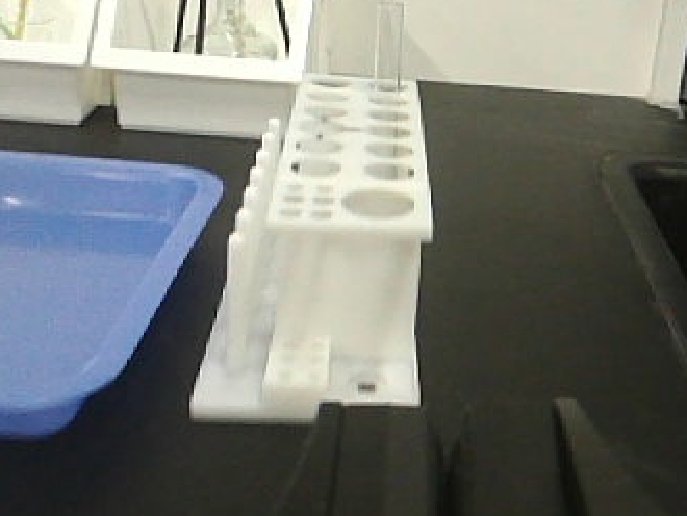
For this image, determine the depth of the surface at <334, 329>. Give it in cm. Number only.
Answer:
47.5
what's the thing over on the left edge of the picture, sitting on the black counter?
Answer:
it's a shallow blue tray with rounded corners.
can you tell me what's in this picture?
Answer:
a white test tube rack with a clear glass tube at its far end stands on a black counter, with a blue tray to its left, white bins behind it, and dark gripper fingers at the bottom.
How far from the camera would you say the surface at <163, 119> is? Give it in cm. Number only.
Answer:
80.0
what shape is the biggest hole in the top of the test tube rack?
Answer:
it's round.
